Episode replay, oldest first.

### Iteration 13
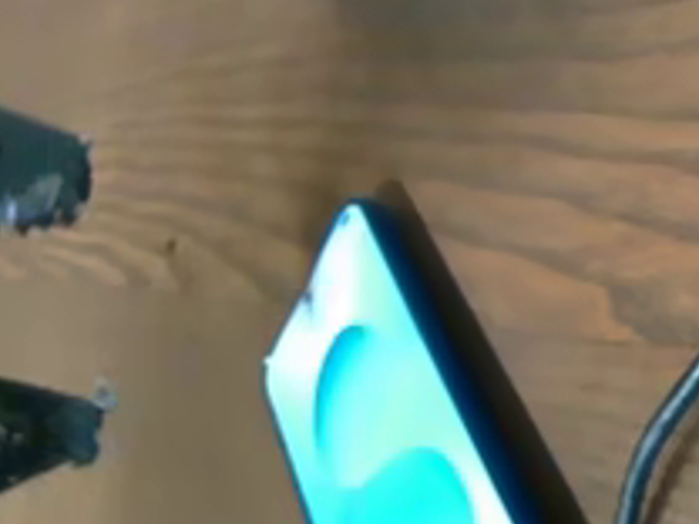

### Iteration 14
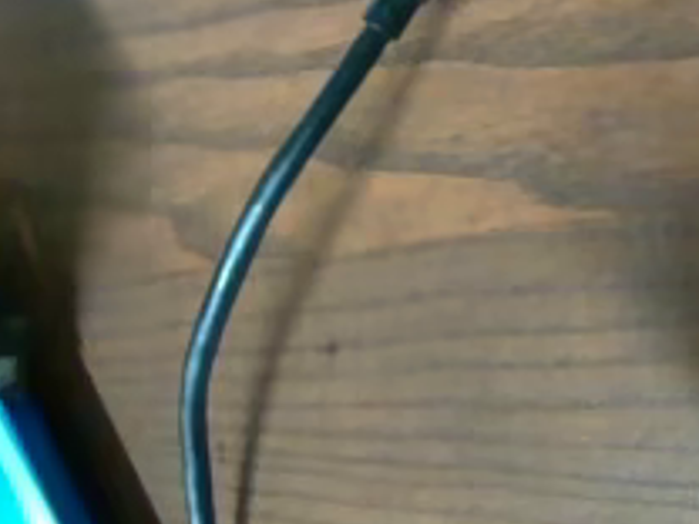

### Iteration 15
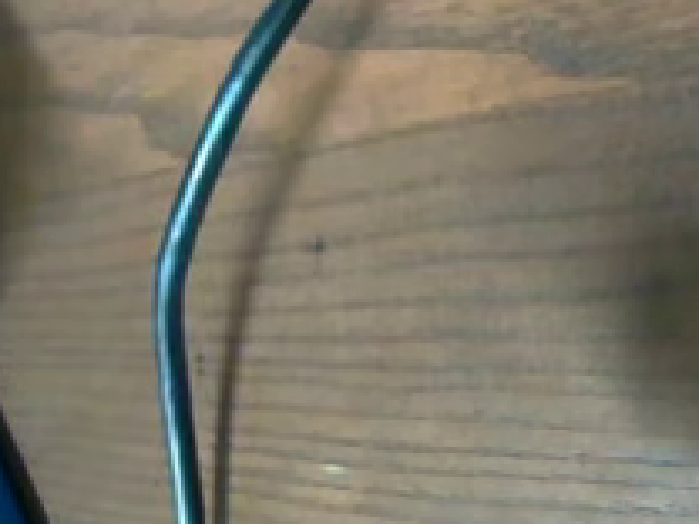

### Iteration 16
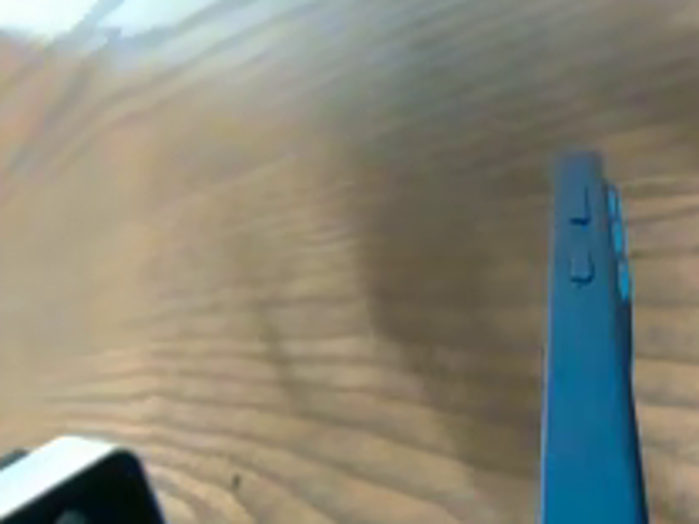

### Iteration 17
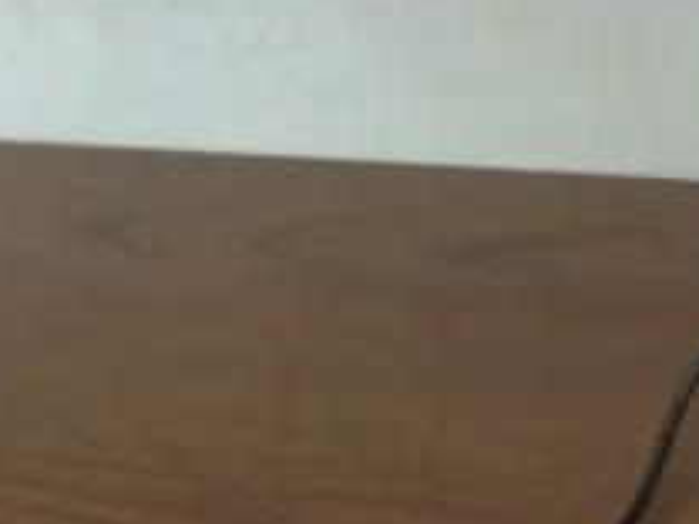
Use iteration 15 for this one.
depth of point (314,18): 18.2 cm

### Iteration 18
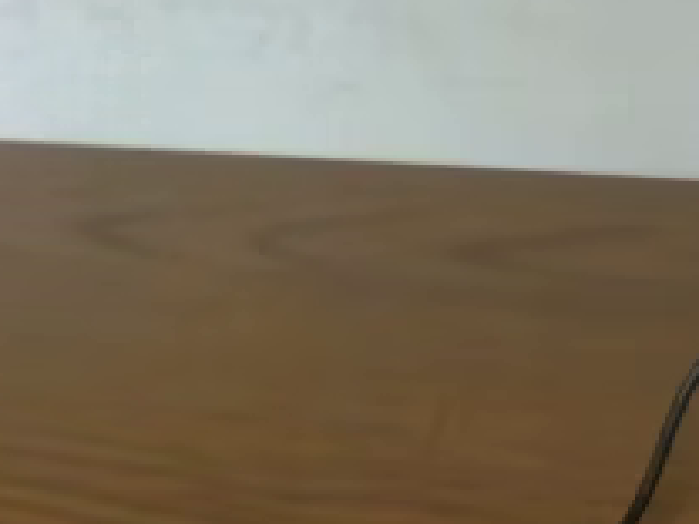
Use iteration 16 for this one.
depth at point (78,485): 25.6 cm
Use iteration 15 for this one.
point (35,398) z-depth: 24.8 cm
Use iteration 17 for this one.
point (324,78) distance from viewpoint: 64.6 cm
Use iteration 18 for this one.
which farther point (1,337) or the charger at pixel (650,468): point (1,337)
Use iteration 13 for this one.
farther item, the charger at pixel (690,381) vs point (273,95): point (273,95)
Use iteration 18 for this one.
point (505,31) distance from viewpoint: 60.1 cm
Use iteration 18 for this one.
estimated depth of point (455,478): 38.6 cm
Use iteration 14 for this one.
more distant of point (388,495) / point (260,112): point (260,112)
